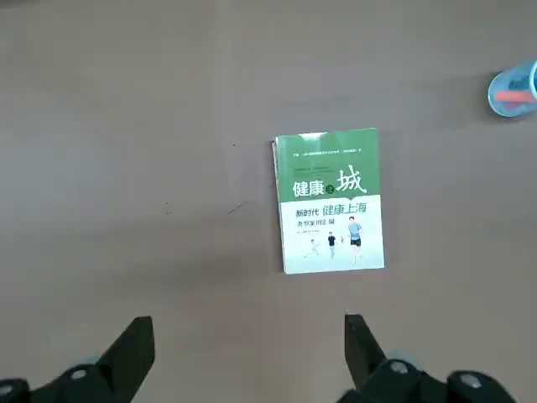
### Planning a pinch grasp on the green-and-white book at <331, 201>: how wide is it?
Approximately 7 inches.

### Guess how far the green-and-white book at <331, 201> is from the lens.
Approximately 22 inches.

